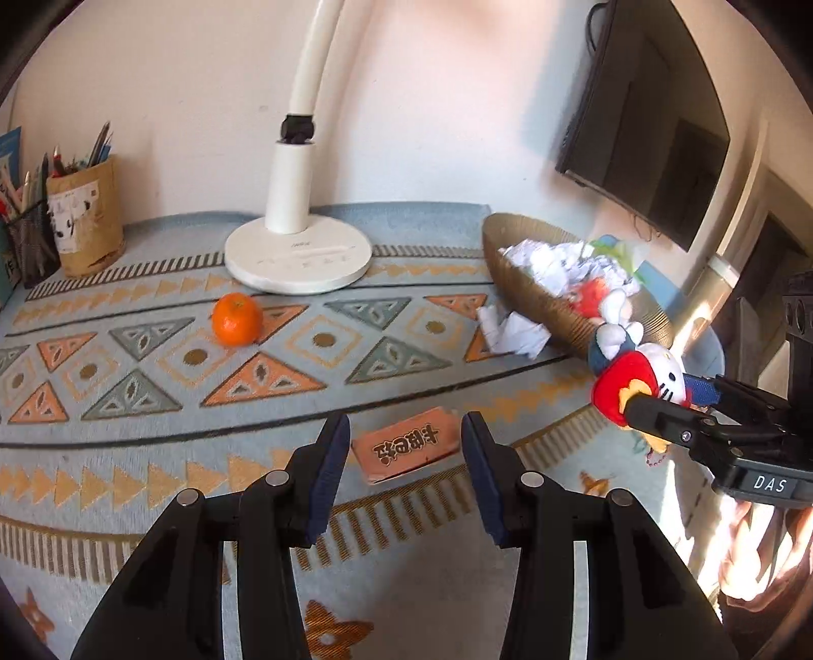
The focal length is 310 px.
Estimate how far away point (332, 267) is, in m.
0.28
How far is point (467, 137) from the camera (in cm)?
38.3
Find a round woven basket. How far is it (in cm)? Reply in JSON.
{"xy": [503, 230], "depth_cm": 37.0}
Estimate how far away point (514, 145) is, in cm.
41.5
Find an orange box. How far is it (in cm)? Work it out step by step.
Position in the image: (425, 438)
Edge pixels: (359, 463), (459, 425)
Size in the image = √((459 − 359)² + (463 − 425)²) = 107 px
Actual size ≈ 3.9 cm
Distance from the camera = focal length × actual size ÷ size in the image = 310 × 3.9 ÷ 107 = 11.3 cm
